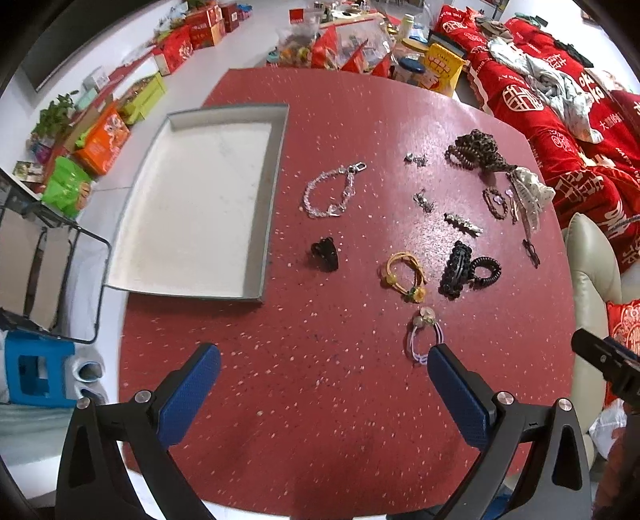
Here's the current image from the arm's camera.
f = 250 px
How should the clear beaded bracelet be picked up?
Grasp it gently by a section of its beads and lift slowly so the strand doesn't snag or break.
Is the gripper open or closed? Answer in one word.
Open
Distance of the red table near (320, 400) from camera < 500 millimeters? True or false?
true
I want to know how far the spot at (501, 195) is from the camera. Use mm.
330
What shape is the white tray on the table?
It is rectangular with a shallow raised rim.
